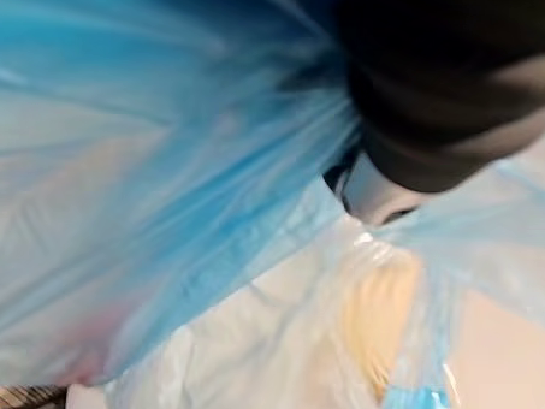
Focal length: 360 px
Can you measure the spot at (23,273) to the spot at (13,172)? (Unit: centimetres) 6.1
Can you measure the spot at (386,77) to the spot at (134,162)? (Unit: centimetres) 9.8
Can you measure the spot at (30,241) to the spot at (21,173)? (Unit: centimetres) 3.7
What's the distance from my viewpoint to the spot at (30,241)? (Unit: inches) 6.3
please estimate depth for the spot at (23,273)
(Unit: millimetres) 175
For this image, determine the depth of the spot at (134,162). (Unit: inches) 5.1
